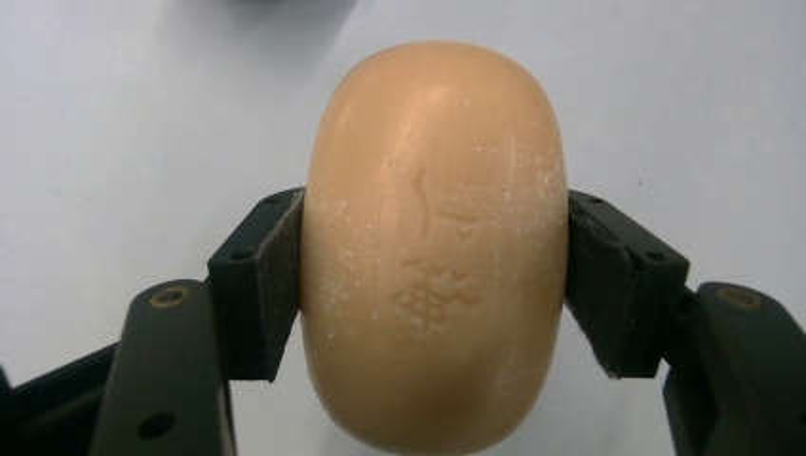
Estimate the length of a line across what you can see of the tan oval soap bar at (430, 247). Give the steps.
Real size ≈ 5.7 cm
Opposite edges: (303, 247), (565, 247)
Apparent size = 565 − 303 = 262 px
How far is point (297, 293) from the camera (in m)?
0.093
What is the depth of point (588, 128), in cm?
18.3
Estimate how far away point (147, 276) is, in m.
0.185
